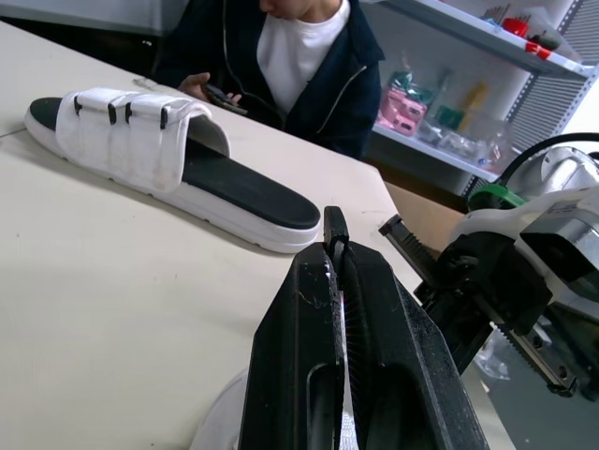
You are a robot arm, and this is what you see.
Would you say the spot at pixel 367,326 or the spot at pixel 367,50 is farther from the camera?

the spot at pixel 367,50

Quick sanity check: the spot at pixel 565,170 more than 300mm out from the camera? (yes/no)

no

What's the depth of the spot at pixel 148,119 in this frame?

273mm

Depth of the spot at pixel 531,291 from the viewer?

156mm

